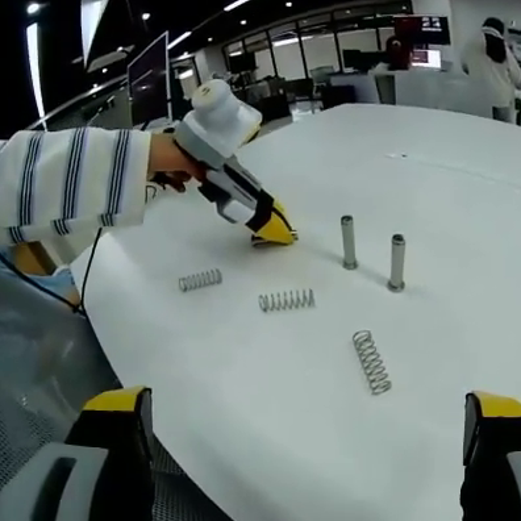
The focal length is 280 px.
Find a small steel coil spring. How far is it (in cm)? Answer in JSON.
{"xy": [290, 300], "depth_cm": 27.4}
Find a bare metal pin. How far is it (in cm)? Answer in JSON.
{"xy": [395, 284], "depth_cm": 25.6}
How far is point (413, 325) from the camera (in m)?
0.226
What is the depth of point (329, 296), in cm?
27.0
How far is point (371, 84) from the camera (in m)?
3.615
